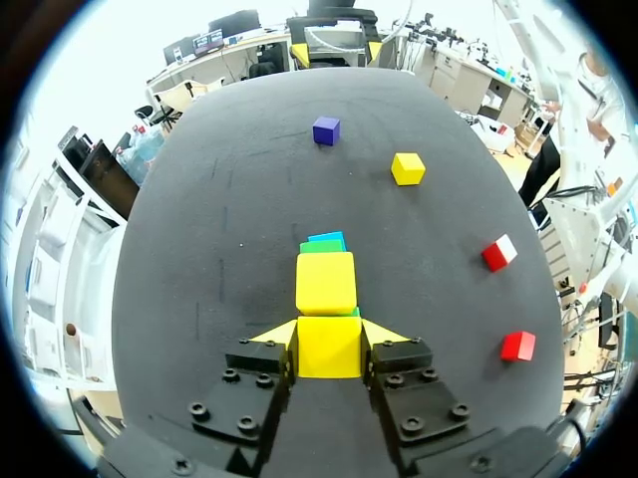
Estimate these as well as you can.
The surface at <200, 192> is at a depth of 25.3 cm.
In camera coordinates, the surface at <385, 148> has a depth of 28.2 cm.
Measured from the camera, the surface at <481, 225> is 22.5 cm away.
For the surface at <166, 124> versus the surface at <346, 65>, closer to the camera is the surface at <166, 124>.
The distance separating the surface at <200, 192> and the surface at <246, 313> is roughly 18.7 cm.
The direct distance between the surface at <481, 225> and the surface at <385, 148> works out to 17.7 cm.
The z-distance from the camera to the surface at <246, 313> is 18.5 cm.
